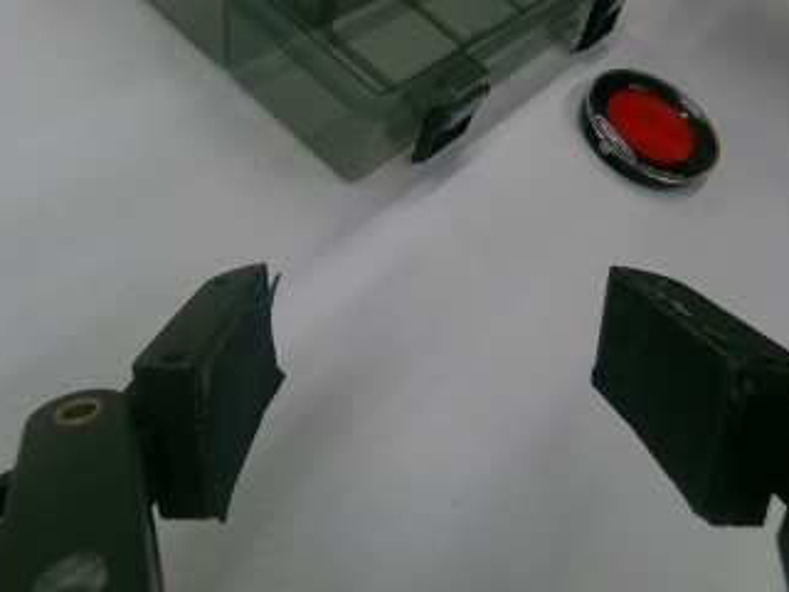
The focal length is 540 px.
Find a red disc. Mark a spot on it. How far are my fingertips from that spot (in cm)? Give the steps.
Where the fingertips would meet: at (430, 305), depth ≈ 11.2 cm
Red disc: at (652, 129), depth ≈ 22.5 cm
Ahead = object depth - fingertip depth = 22.5 - 11.2 = 11.3 cm
Right of the fingertips ≈ 10.4 cm
Down from the fingertips ≈ -7.2 cm
Distance = √(ahead² + right² + down²) = √(11.3² + 10.4² + (-7.2)²) = 17.0 cm
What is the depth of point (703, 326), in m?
0.065
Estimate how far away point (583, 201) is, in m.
0.205
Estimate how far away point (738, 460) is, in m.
0.062
